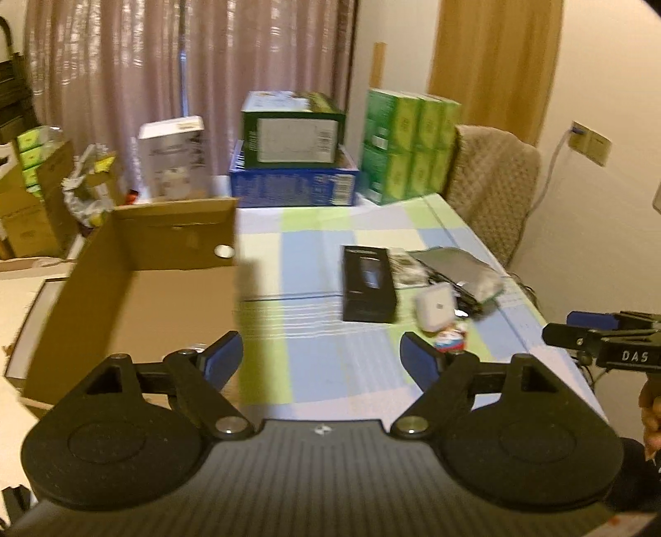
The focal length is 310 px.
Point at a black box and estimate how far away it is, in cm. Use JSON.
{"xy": [368, 285], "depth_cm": 44.2}
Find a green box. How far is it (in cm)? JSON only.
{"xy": [291, 132], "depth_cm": 57.2}
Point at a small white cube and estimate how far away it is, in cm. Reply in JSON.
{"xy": [434, 308], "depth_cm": 42.1}
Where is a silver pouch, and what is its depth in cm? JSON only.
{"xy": [459, 273], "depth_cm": 47.6}
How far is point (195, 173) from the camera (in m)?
0.607
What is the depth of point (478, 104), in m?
0.760
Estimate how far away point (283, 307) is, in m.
0.456
